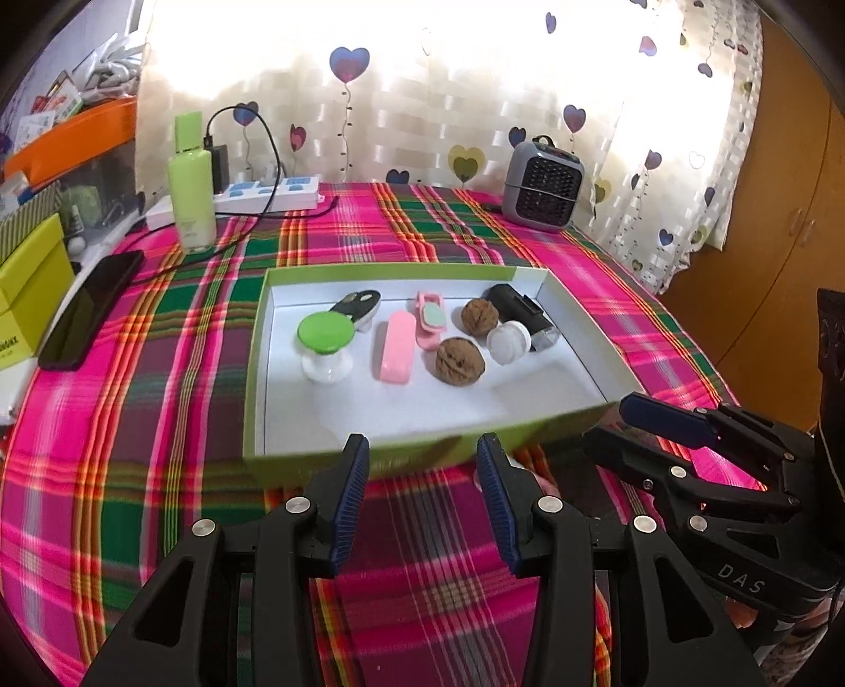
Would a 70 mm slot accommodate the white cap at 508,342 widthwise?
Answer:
yep
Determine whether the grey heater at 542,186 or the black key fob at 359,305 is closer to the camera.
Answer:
the black key fob
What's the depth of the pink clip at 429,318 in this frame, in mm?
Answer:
214 mm
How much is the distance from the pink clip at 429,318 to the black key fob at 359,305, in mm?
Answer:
48 mm
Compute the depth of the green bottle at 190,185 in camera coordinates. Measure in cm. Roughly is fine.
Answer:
22 cm
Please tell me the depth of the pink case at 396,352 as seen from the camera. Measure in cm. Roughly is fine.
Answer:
19 cm
